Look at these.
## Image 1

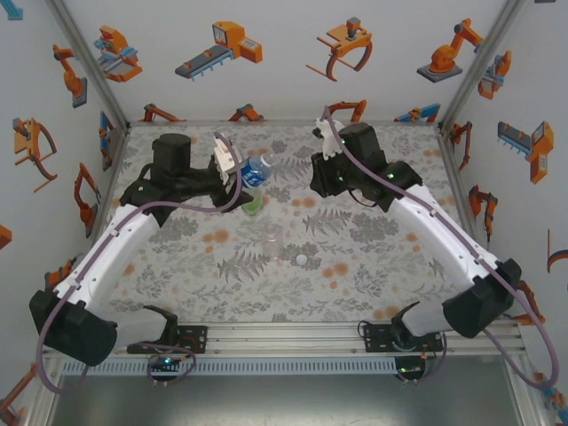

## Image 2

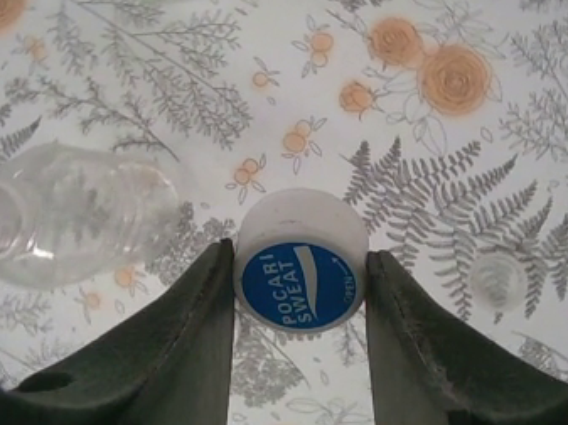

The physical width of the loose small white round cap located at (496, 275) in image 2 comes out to 3.4 centimeters.
